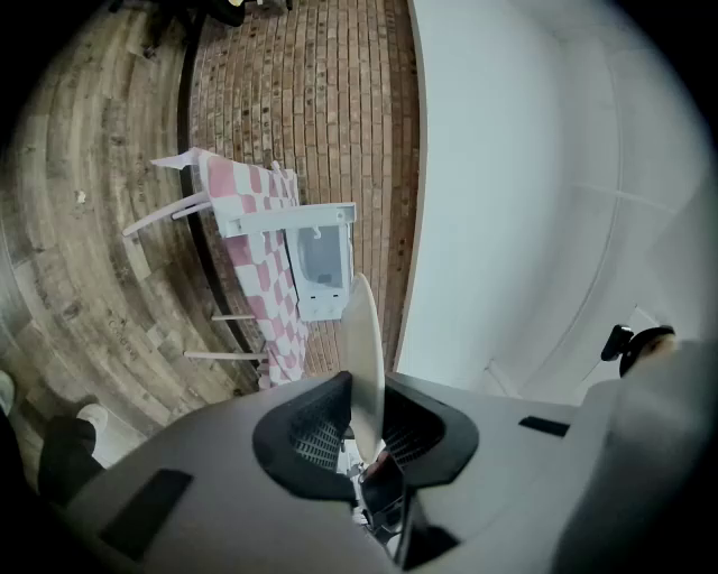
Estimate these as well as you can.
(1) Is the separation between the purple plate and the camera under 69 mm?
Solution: Not found
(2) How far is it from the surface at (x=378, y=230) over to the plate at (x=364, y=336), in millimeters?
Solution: 999 mm
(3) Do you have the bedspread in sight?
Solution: No
